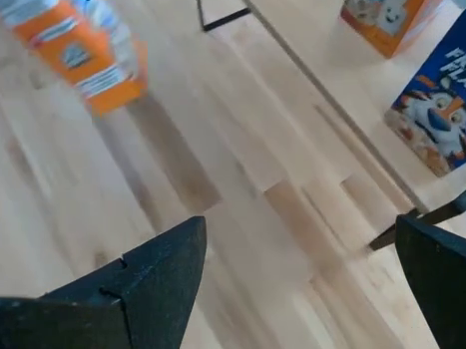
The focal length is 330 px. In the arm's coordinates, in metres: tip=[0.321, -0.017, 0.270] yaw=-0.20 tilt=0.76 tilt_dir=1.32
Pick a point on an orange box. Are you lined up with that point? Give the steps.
Orange box: at (66, 24)
Where the gripper would land if it went straight down: (272, 286)
Offset right in the image ~ -0.139 m
Offset up in the image ~ 0.138 m
Image right, in the arm's axes = (cos(yaw), sin(yaw)) = (cos(-0.20), sin(-0.20)) = (0.980, -0.199)
Image up, in the arm's axes = (-sin(yaw), cos(yaw)) = (0.199, 0.980)
Move = offset right * image right + offset up * image up = -0.139 * (0.980, -0.199) + 0.138 * (0.199, 0.980) = (-0.109, 0.163) m
Goal = tip + move = (0.321, -0.017) + (-0.109, 0.163) = (0.212, 0.146) m
Distance to move = sqrt((-0.109)**2 + 0.163**2) = 0.196 m
Lined up (within 0.02 m)? 0.196 >= 0.02, so no
